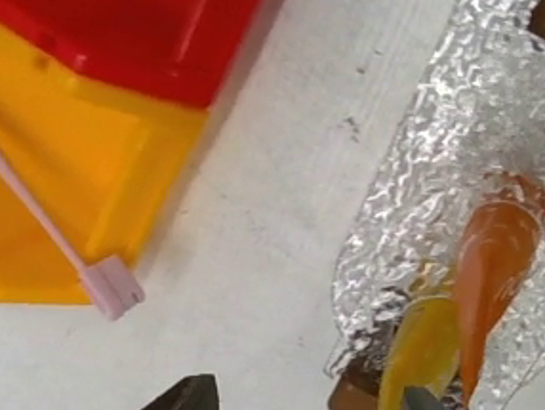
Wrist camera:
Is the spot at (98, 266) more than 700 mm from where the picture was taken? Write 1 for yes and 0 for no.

0

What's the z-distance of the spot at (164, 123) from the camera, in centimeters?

35

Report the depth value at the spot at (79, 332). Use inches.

18

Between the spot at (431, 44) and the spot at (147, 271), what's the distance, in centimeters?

19

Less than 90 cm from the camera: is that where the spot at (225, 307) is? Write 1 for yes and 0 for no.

1

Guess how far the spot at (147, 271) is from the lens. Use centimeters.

42

